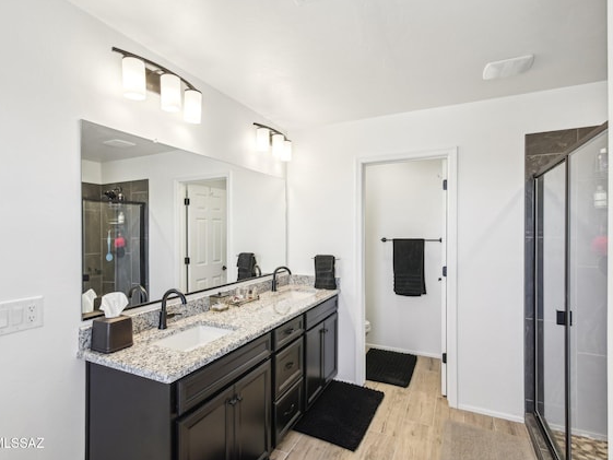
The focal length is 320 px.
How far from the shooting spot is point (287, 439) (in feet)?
7.20

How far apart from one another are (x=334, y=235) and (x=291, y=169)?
31.4 inches

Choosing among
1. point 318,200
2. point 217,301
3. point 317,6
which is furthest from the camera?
point 318,200

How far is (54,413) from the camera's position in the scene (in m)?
1.33

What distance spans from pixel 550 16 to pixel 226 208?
2182 millimetres

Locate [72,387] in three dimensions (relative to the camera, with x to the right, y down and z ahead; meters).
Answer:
(-1.03, 0.69, 1.40)

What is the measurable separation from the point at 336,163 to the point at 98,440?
2.55 m

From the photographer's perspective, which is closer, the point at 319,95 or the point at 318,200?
the point at 319,95

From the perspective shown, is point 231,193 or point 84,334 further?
point 231,193

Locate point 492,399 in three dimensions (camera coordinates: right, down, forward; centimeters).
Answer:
(143, 131, 253)

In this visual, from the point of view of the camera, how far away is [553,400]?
2.12m

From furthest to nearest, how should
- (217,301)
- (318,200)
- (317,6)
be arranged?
(318,200), (217,301), (317,6)

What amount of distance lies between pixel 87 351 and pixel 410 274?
3.05 meters

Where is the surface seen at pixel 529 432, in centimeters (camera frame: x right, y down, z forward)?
(156, 142, 230)

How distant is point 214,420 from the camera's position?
148cm

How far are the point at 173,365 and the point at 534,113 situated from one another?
112 inches

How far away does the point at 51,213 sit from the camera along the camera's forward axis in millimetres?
1340

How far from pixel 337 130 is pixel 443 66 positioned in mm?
1155

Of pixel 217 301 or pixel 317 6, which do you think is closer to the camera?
pixel 317 6

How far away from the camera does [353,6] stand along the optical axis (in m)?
1.48

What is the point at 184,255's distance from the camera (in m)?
2.10

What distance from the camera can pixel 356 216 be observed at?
2941mm

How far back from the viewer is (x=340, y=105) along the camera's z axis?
2.62 metres
